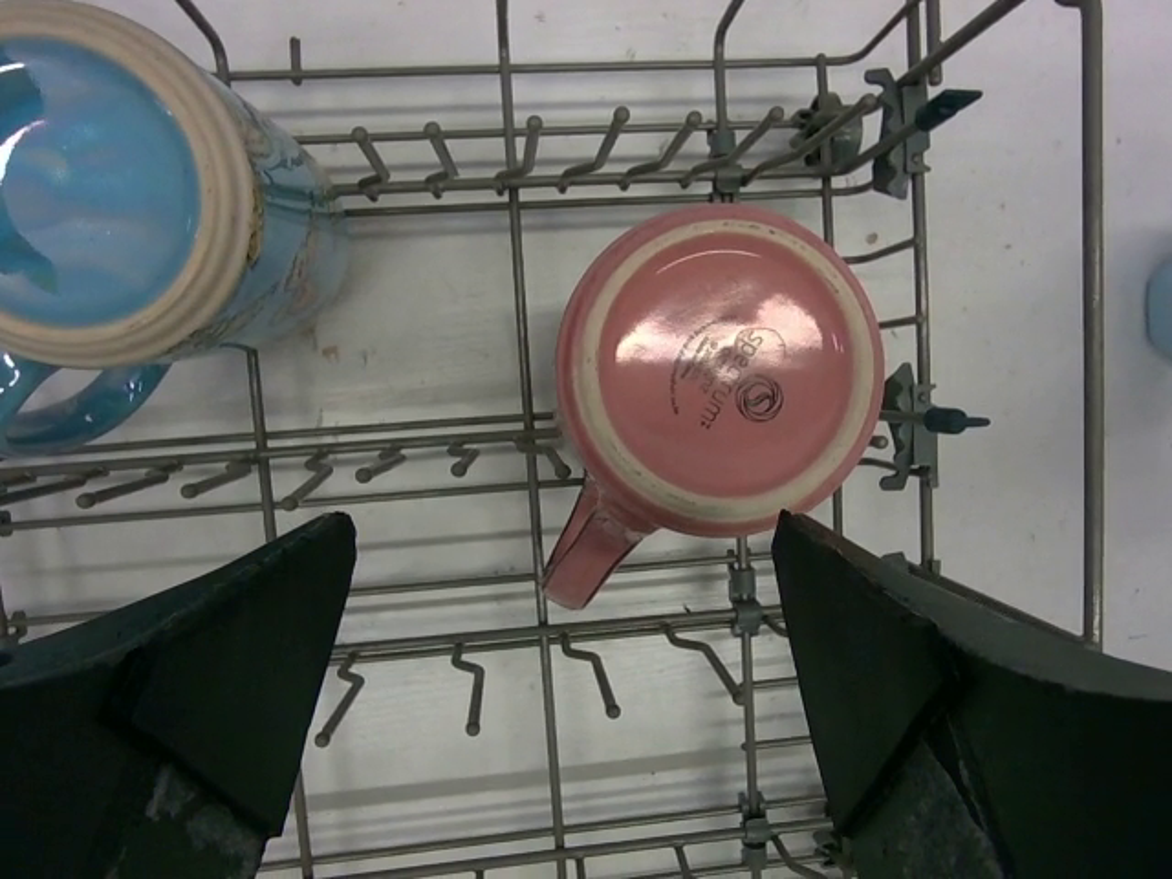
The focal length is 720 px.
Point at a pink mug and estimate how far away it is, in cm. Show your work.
Pixel: (722, 348)
Edge pixels: (710, 536), (728, 205)
Span in pixels = sqrt((728 - 710)^2 + (536 - 205)^2) = 331 px
Physical span: about 8.3 cm
Distance from the camera = focal length * physical span / span in pixels = 720 * 8.3 / 331 = 18.1 cm
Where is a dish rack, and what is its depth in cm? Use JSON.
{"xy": [762, 832], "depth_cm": 31.2}
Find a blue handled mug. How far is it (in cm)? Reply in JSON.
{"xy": [173, 229], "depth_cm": 16.6}
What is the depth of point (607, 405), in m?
0.17
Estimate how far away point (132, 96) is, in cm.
15.9
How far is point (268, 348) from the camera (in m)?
0.32
